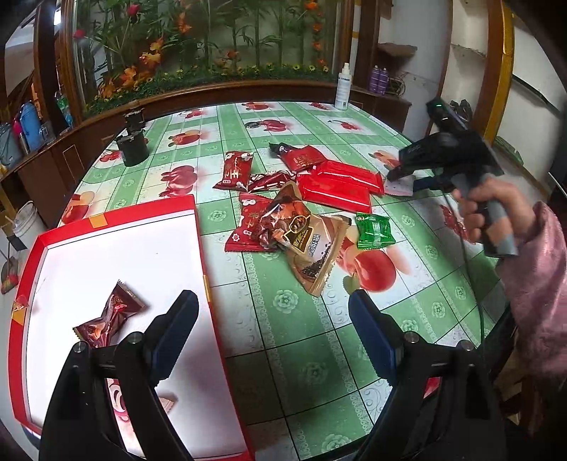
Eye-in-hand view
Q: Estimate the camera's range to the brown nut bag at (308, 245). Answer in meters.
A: 0.194 m
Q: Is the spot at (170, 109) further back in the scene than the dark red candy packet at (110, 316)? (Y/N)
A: Y
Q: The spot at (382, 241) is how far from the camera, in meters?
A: 0.221 m
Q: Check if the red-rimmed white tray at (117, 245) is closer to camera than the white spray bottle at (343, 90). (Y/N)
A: Y
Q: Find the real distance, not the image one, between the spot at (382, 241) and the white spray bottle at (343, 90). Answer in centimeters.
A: 61.4 cm
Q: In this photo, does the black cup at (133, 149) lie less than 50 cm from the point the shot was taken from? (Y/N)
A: Y
